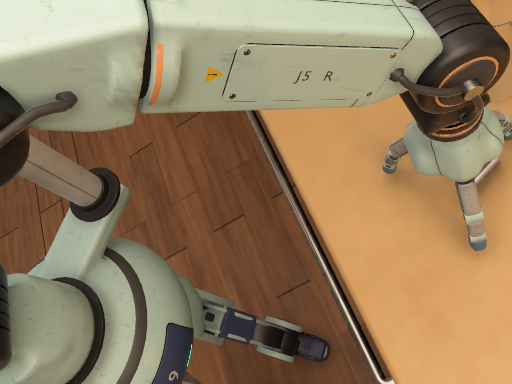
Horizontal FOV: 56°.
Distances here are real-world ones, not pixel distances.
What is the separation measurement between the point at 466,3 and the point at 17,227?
7.688 feet

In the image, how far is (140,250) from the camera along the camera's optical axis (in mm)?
794

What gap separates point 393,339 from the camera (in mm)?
572

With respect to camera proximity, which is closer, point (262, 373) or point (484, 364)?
point (484, 364)

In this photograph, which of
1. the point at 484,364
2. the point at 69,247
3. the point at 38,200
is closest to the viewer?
the point at 484,364

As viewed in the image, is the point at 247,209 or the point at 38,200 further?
the point at 38,200

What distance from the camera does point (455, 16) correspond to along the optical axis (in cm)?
34.1

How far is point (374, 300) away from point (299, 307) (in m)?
1.03

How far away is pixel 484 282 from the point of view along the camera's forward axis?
55.6cm

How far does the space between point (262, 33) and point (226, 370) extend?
1515 mm

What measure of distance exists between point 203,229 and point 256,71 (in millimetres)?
1602

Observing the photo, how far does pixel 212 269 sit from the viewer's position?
70.12 inches

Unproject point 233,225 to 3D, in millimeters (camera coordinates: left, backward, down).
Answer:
(85, -1816, 126)

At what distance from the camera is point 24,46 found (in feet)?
0.74

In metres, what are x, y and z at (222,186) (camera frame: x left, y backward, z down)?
(0.132, -1.903, -0.022)

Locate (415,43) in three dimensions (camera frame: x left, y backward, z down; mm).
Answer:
(-104, -315, -97)

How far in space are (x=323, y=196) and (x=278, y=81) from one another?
15.43 inches

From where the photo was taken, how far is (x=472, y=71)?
1.118 feet

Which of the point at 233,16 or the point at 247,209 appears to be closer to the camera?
the point at 233,16

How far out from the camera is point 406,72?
1.105 feet

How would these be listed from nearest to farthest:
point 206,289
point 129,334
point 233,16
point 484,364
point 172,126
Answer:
point 233,16 < point 484,364 < point 129,334 < point 206,289 < point 172,126

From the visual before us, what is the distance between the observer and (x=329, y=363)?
1.49 m

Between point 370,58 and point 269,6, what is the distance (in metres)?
0.08
